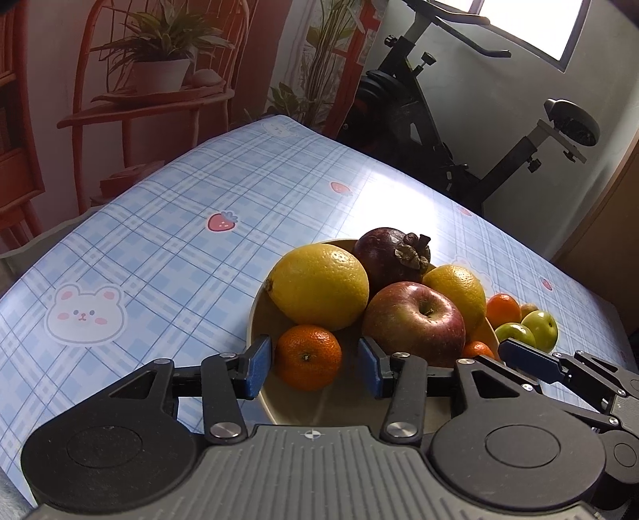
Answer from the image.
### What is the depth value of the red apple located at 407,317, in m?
0.153 m

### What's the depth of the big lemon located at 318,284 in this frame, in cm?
16.5 cm

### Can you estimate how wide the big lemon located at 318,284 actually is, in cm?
5.6 cm

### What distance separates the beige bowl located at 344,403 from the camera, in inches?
6.5 in

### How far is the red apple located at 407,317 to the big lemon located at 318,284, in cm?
5.1 cm

